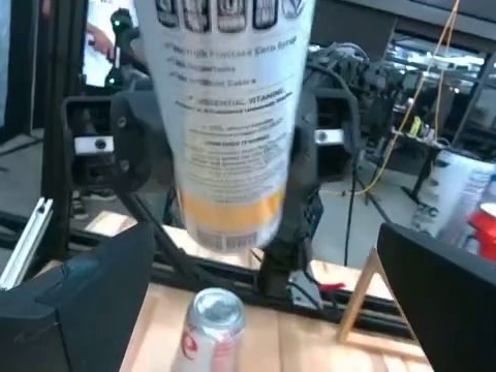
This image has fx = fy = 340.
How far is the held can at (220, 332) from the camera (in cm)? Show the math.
True span ≈ 6.0 cm
Edge pixels: (183, 327), (241, 336)
Span in pixels = √((241 − 183)² + (336 − 327)²) = 59 px
Distance from the camera = focal length × true span / span in pixels = 340 × 6.0 / 59 = 34.6 cm
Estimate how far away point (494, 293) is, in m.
0.065
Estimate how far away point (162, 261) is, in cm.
57.5
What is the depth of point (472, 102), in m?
4.577
